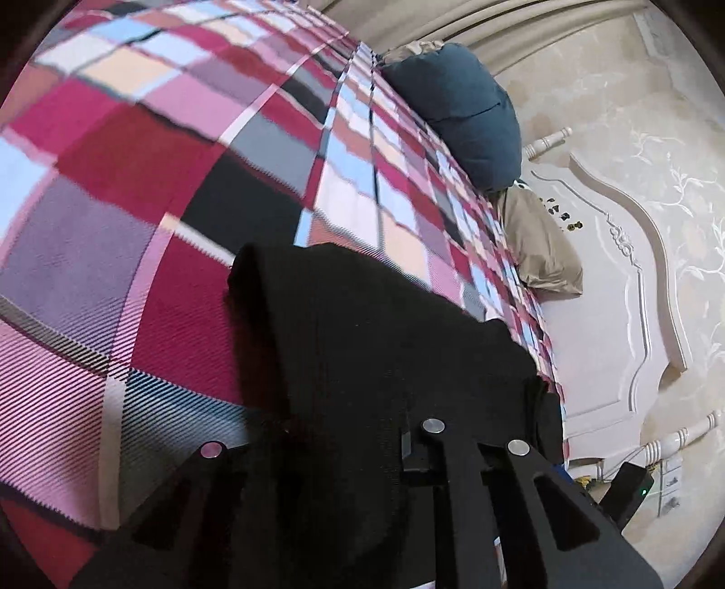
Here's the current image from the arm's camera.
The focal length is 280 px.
The image puts the spot at <157, 375> at a depth of 2.8 inches.
The estimated depth of the spot at <268, 446> from the camera is 2.8 inches.
The actual distance between the spot at <390, 118> and the spot at <592, 411> is close to 37.8 inches.
Between the spot at <592, 411> and the spot at <390, 118>, the more distant from the lens is the spot at <592, 411>.
Depth-wise, of the spot at <276, 313> and the spot at <439, 262>, the nearer is the spot at <276, 313>.
The image puts the spot at <437, 286> at a depth of 10.1 inches.
distance from the spot at <268, 446> to the spot at <157, 375> is roughly 1.7 inches
